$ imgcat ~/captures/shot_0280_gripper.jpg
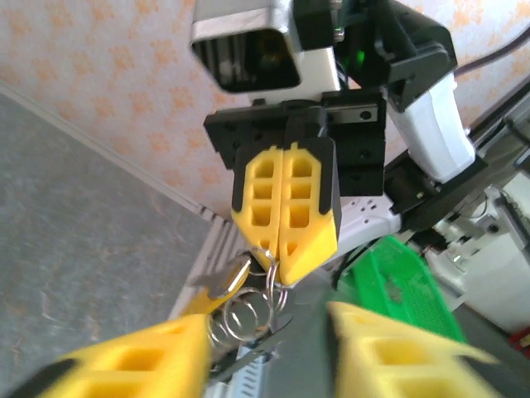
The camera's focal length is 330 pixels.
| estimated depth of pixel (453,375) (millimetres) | 57 |
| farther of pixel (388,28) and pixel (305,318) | pixel (305,318) |
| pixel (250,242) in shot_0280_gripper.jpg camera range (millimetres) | 155 |
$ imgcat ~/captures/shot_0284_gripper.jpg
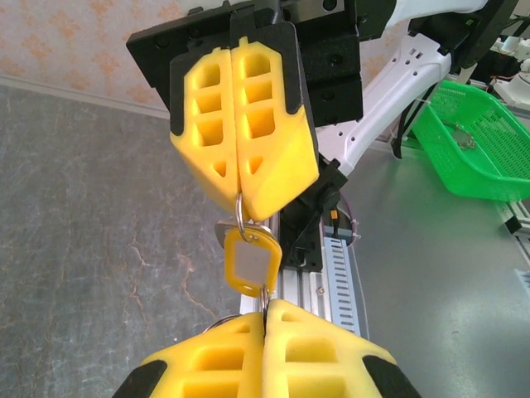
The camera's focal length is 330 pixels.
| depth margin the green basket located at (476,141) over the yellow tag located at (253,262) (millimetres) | 763 |
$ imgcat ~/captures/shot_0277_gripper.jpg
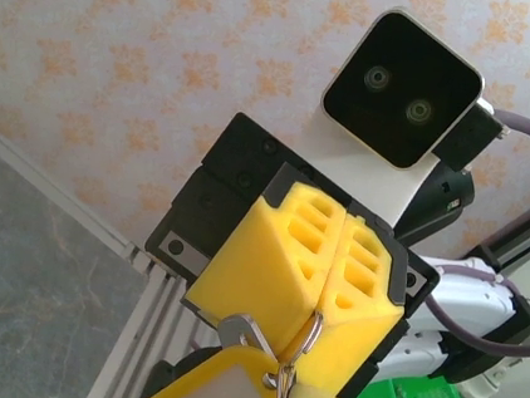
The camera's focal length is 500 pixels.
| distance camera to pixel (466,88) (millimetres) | 162 |
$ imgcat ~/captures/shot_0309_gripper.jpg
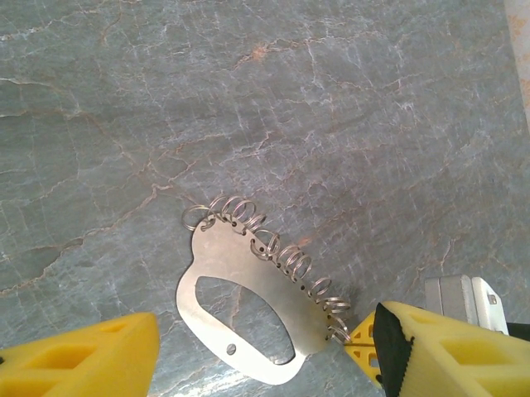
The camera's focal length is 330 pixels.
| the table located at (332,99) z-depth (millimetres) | 321 |
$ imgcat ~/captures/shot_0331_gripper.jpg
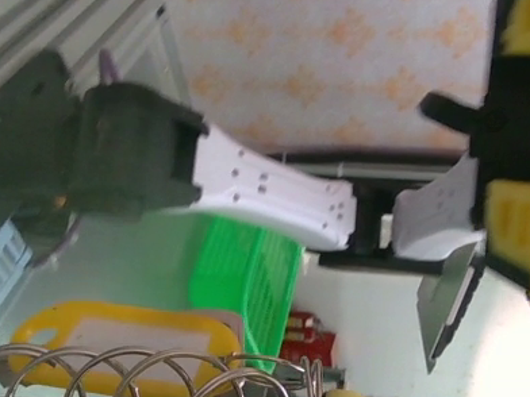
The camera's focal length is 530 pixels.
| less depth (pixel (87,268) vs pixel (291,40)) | pixel (87,268) |
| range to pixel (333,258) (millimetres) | 508 |
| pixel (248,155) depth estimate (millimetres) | 406 |
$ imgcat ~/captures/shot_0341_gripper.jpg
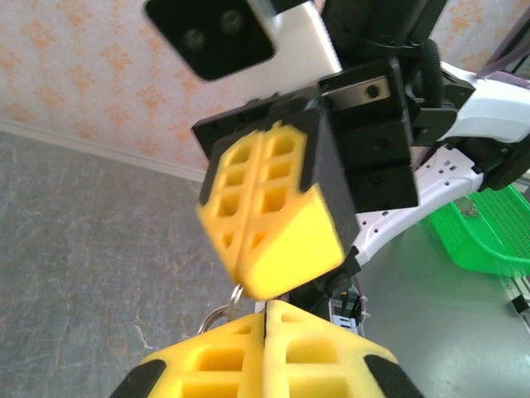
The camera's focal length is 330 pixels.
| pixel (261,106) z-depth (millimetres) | 153 |
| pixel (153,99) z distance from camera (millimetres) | 670 |
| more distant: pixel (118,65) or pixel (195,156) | pixel (195,156) |
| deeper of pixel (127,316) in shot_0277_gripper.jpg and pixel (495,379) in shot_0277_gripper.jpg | pixel (495,379) in shot_0277_gripper.jpg |
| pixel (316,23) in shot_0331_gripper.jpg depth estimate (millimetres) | 622 |
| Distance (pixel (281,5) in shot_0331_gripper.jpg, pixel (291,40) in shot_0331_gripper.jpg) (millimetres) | 44 |
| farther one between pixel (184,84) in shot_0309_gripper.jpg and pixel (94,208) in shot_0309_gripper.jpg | pixel (184,84) in shot_0309_gripper.jpg |
